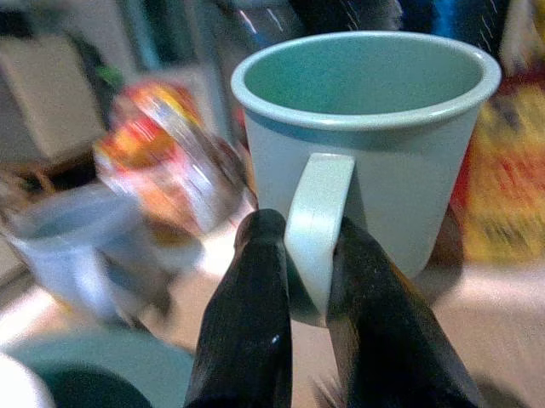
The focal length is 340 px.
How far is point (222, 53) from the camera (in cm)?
33.9
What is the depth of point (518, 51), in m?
0.274
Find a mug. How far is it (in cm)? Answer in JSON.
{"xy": [366, 157], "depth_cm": 9.1}
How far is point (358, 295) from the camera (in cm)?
6.5
